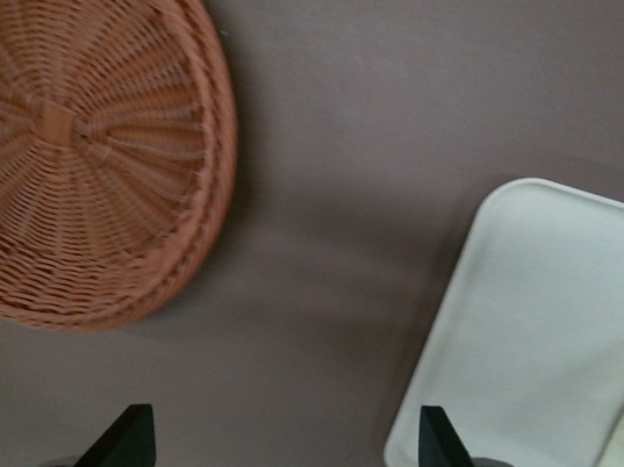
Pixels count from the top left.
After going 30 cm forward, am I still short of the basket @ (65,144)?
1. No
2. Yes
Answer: 1
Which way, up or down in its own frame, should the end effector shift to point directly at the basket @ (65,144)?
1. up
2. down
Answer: 1
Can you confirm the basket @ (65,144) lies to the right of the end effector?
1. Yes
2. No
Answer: 2
